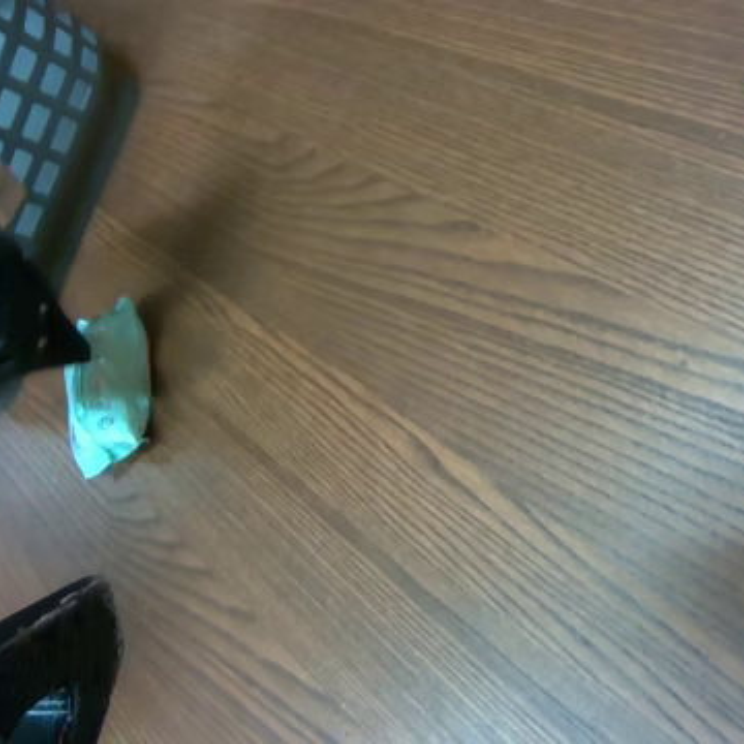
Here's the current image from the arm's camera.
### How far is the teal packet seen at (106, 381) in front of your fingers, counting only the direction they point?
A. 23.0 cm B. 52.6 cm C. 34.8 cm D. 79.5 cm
C

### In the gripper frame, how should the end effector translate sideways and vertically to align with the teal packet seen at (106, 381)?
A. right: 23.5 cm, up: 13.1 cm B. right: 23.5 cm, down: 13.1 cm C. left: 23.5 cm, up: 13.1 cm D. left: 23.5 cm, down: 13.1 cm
D

